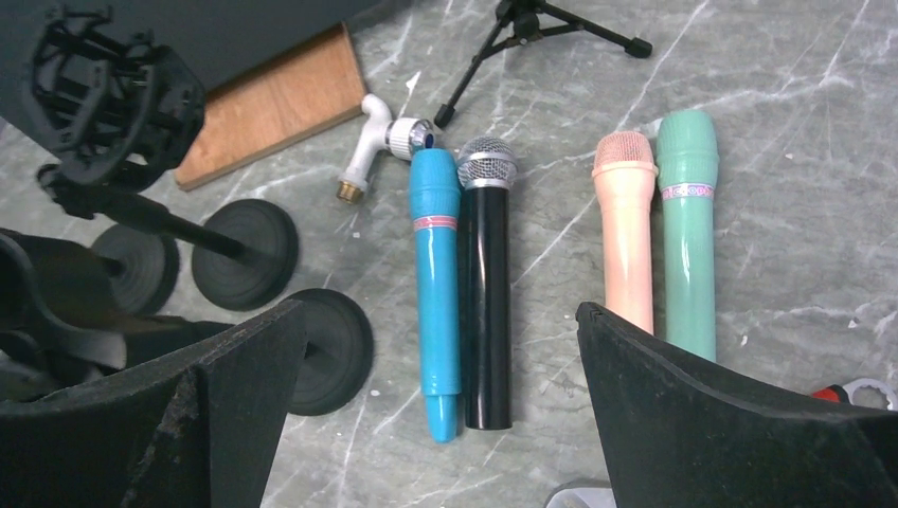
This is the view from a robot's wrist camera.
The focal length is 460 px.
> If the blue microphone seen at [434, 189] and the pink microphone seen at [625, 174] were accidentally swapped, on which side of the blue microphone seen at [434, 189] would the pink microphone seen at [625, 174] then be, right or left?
left
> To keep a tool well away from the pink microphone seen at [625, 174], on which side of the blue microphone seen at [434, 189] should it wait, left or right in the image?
left
